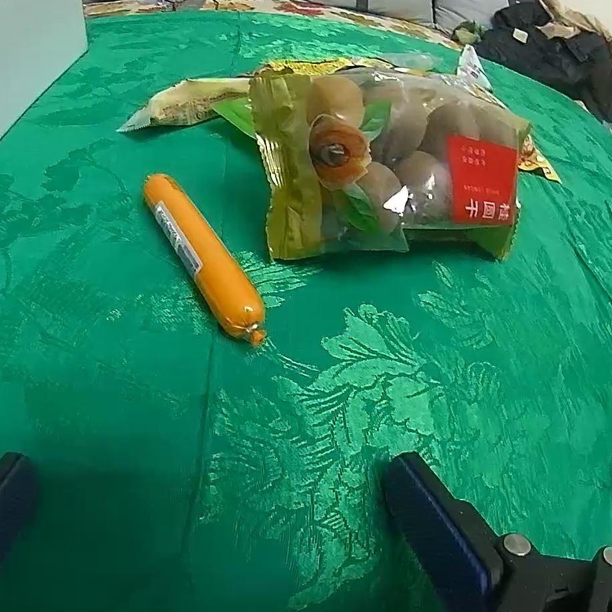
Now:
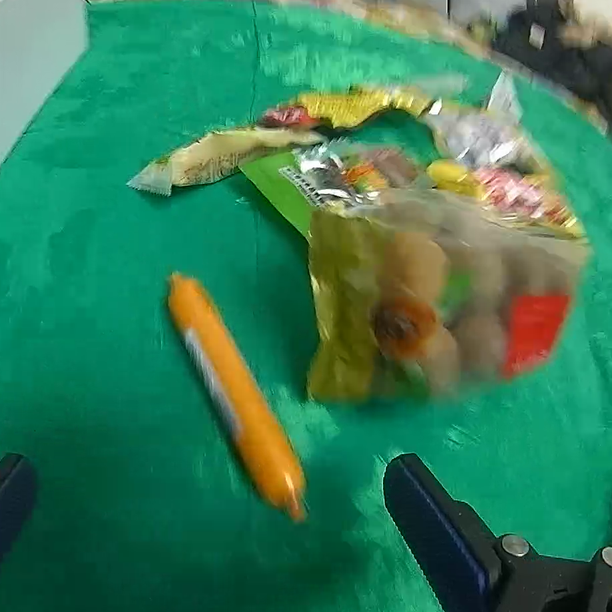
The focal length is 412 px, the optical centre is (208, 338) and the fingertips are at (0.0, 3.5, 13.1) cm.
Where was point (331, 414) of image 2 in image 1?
[296, 274]
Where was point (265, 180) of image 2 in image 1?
[234, 114]
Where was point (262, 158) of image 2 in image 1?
[231, 100]
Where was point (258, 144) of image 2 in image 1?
[227, 90]
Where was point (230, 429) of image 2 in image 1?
[191, 268]
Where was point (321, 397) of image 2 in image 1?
[284, 258]
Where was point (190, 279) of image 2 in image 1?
[161, 174]
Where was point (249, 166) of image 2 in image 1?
[220, 107]
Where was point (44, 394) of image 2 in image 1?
[29, 268]
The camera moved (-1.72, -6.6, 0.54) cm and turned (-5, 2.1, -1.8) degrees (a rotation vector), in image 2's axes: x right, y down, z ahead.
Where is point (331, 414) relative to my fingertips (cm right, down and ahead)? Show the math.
Same point in image 1: (296, 274)
Lens distortion: small
Without the rotation = (296, 274) rotated by (5, -2.1, 1.8) degrees = (284, 240)
Parallax in y = 240 - 414 = -174 px
Pixels from centre = 240 - 338 = -98 px
Depth = (focal length × move down - pixels from centre × move ahead) / parallax = (412 × (-6.6) - (-98) × 0.54) / (-174) = (-2719.2 - (-52.92)) / (-174) = -2666.28 / (-174) = 15.3 cm
Right of the camera ≈ 4.8 cm
Down from the camera ≈ 3.0 cm
From the fingertips = (right, down, depth) - fingertips = (4.8, 3.0, 15.3) - (0.0, 3.5, 13.1) = (4.8, -0.5, 2.2) cm
If I closed now, would that point be between the fingertips? no
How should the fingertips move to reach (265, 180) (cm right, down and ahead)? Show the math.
Same point in image 1: (234, 114)
Lens distortion: too large to triangulate
Estimated depth ≈ 18.8 cm
Right of the camera ≈ 2.7 cm
Down from the camera ≈ -7.7 cm
From the fingertips = (right, down, depth) - fingertips = (2.7, -7.7, 18.8) - (0.0, 3.5, 13.1) = (2.7, -11.2, 5.7) cm
If I closed now, would that point be between the fingertips? no
